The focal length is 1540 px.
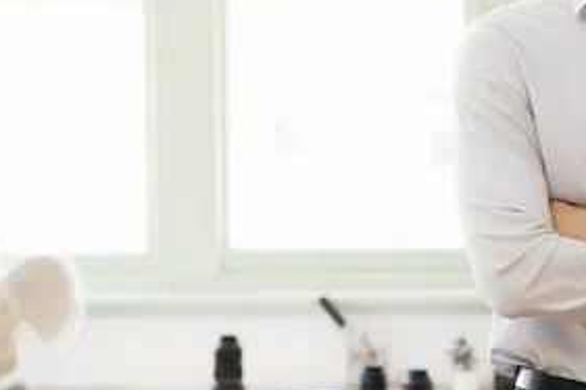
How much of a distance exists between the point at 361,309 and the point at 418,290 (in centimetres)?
19

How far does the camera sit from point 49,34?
16.7ft

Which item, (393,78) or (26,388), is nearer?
(26,388)

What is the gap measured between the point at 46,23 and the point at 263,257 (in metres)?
1.05

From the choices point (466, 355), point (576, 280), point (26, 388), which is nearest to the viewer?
point (26, 388)

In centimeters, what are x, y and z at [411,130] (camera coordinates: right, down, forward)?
(39, -21, 496)

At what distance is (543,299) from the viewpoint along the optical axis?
2.32 metres

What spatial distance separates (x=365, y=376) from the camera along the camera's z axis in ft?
14.6

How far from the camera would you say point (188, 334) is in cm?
491

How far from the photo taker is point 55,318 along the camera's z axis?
1.28m

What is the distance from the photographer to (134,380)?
491 centimetres

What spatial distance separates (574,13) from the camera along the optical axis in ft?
8.25

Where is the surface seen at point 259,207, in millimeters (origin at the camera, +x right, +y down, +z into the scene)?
(-108, 40, 5009)

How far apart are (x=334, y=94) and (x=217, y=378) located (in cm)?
103

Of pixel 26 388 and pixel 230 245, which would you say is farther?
pixel 230 245

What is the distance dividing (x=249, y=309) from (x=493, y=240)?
252cm

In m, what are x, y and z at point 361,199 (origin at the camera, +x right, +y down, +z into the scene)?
(0.22, 0.01, 4.97)

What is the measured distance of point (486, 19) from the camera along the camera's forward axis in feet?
8.45

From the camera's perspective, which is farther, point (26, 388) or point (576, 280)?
point (576, 280)

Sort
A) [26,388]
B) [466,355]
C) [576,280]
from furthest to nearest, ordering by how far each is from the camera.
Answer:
1. [466,355]
2. [576,280]
3. [26,388]

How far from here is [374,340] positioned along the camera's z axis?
4.79 meters

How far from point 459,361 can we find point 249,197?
0.94 meters

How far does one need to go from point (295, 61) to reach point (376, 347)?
0.97m
